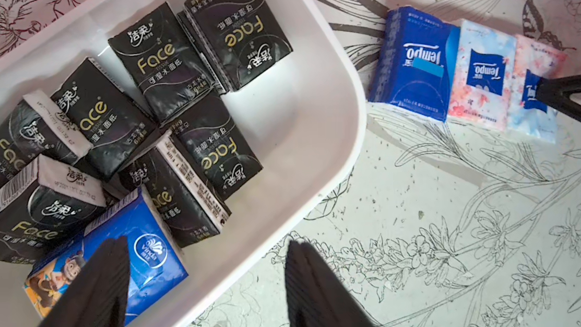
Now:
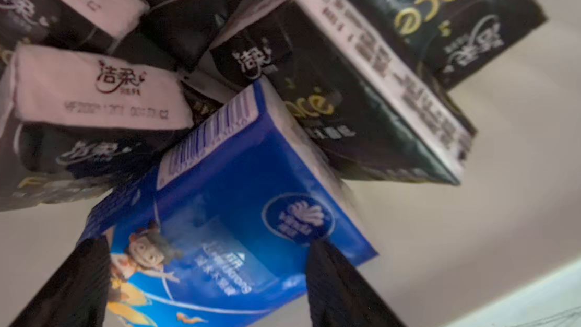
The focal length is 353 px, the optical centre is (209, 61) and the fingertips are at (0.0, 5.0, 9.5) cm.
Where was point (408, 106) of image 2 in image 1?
[199, 196]
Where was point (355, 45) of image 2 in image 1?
[179, 168]
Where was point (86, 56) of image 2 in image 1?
[63, 164]
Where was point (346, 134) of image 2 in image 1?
[177, 212]
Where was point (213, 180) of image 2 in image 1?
[113, 227]
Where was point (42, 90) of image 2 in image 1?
[47, 174]
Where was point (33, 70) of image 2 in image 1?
[44, 165]
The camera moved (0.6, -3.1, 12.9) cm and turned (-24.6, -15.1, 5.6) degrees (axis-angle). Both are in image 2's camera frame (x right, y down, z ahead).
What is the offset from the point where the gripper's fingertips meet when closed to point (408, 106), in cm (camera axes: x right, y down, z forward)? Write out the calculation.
In image 1: (199, 196)
Lens distortion: small
Corrected for the turn = (199, 196) rotated by (24.6, 15.1, -5.6) degrees = (298, 35)
Shift in x = 298 - 408 = -110 px
Pixels from centre = 298 - 209 = 89 px
Depth = (focal length × move right - pixels from centre × move ahead) / shift = (353 × 0.6 - 89 × 12.9) / (-110) = (211.8 - 1148.1) / (-110) = -936.3 / (-110) = 8.5 cm
Right of the camera = (x - centre x) × depth / focal length = (408 - 209) × 8.5 / 353 = 4.8 cm
Down from the camera = (y - centre y) × depth / focal length = (106 - 61) × 8.5 / 353 = 1.1 cm
Offset = (right, down, depth) - fingertips = (4.8, 1.1, 8.5) - (0.0, 5.0, 9.5) = (4.8, -3.9, -1.0) cm
Would closing now pinch that exact spot? no
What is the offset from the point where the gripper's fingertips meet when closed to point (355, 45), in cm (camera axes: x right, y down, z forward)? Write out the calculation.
In image 1: (179, 168)
Lens distortion: small
Corrected for the turn = (179, 168) rotated by (24.6, 15.1, -5.6) degrees = (277, 11)
Shift in x = 277 - 355 = -78 px
Pixels from centre = 277 - 209 = 68 px
Depth = (focal length × move right - pixels from centre × move ahead) / shift = (353 × 0.6 - 68 × 12.9) / (-78) = (211.8 - 877.2) / (-78) = -665.4 / (-78) = 8.5 cm
Right of the camera = (x - centre x) × depth / focal length = (355 - 209) × 8.5 / 353 = 3.5 cm
Down from the camera = (y - centre y) × depth / focal length = (45 - 61) × 8.5 / 353 = -0.4 cm
Offset = (right, down, depth) - fingertips = (3.5, -0.4, 8.5) - (0.0, 5.0, 9.5) = (3.5, -5.4, -1.0) cm
Would closing now pinch that exact spot? no
